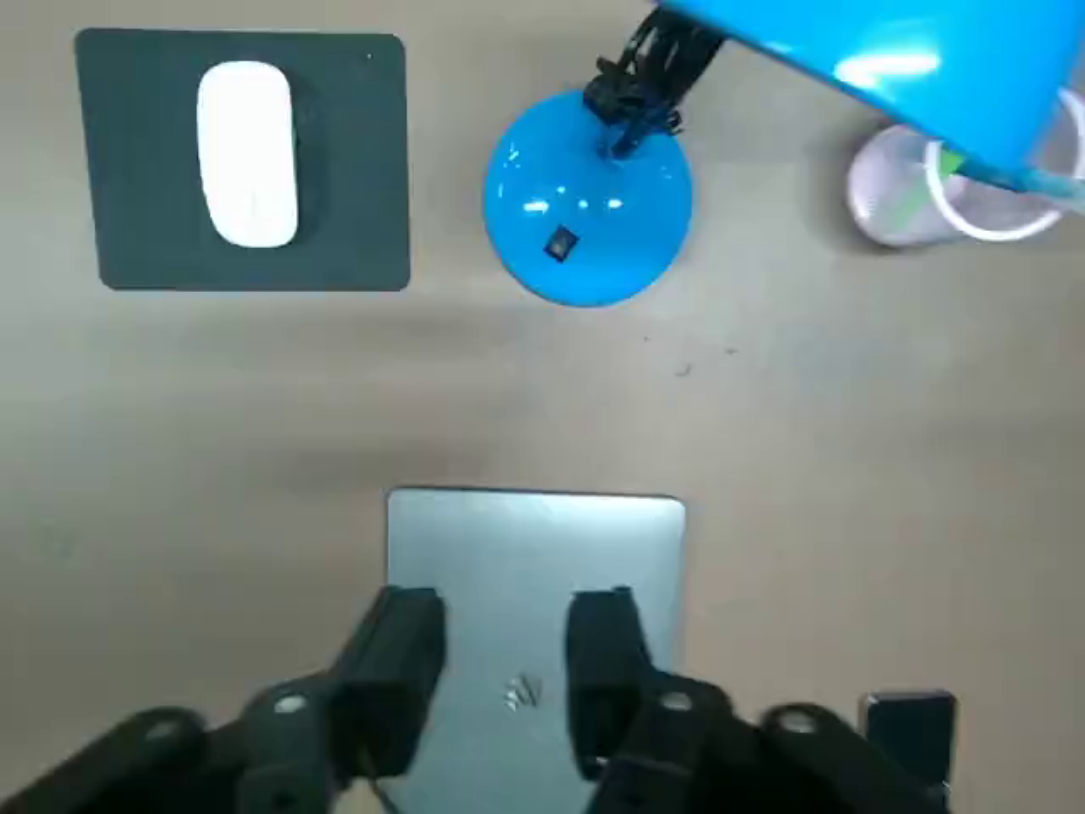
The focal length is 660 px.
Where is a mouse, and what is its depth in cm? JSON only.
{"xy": [243, 97], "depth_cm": 39.9}
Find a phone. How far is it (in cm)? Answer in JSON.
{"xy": [909, 724], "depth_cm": 51.4}
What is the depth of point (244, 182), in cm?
41.1
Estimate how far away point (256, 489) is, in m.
0.465
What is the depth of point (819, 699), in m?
0.508
